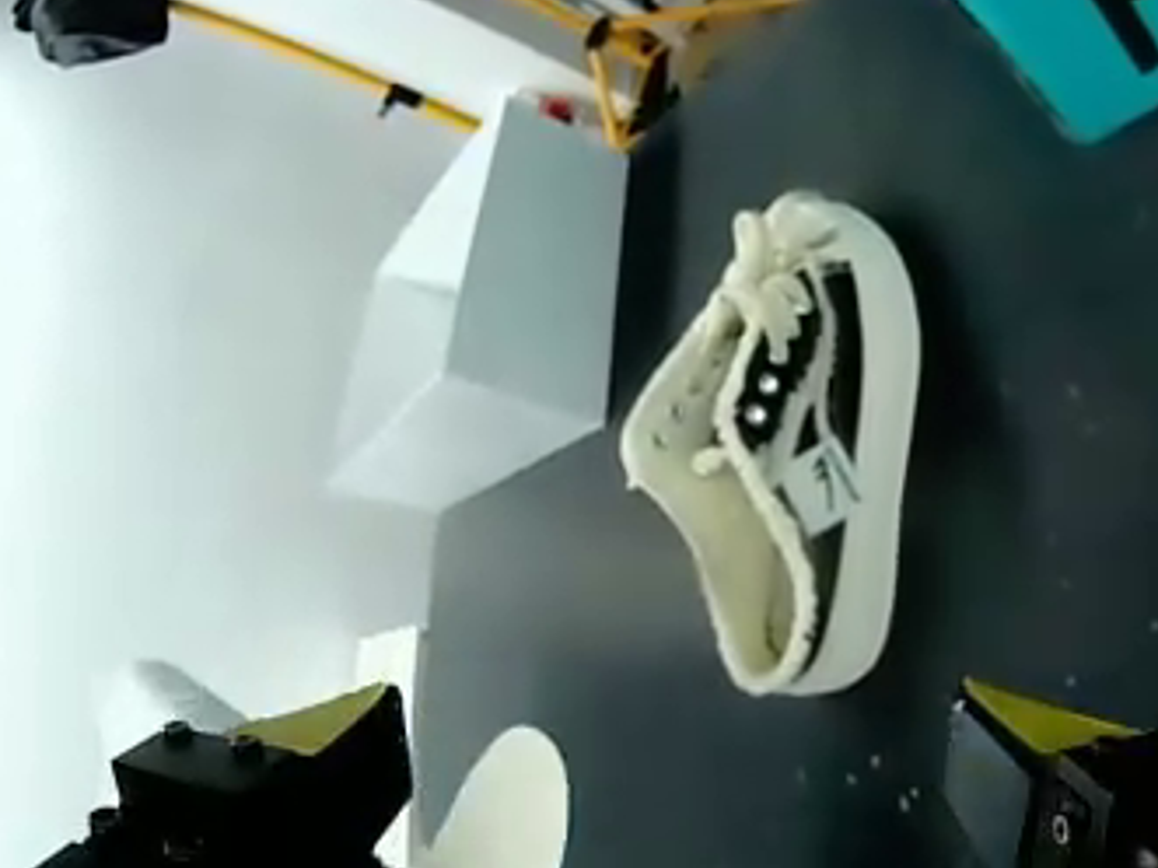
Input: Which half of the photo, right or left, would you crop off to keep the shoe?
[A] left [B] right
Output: A
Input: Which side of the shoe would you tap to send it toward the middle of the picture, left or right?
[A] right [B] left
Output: A
